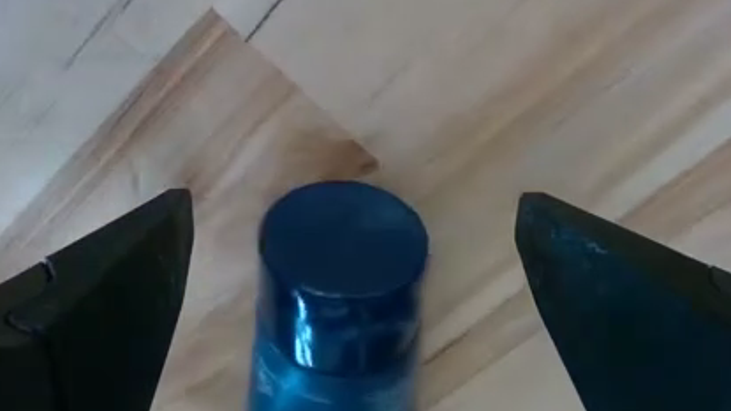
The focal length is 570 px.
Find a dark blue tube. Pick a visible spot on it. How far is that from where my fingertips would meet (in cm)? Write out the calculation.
Where the fingertips would meet: pixel (354, 225), depth: about 11.0 cm
Dark blue tube: pixel (342, 235), depth: about 9.0 cm
Forward = object depth - fingertip depth = 9.0 - 11.0 = -2.0 cm
Right of the fingertips: about -0.4 cm
Down from the fingertips: about -0.2 cm
Distance = sqrt(forward^2 + right^2 + down^2) = sqrt((-2.0)^2 + (-0.4)^2 + (-0.2)^2) = 2.0 cm
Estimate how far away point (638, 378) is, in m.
0.073
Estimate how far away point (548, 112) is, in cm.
9.9
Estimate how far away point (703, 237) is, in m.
0.111
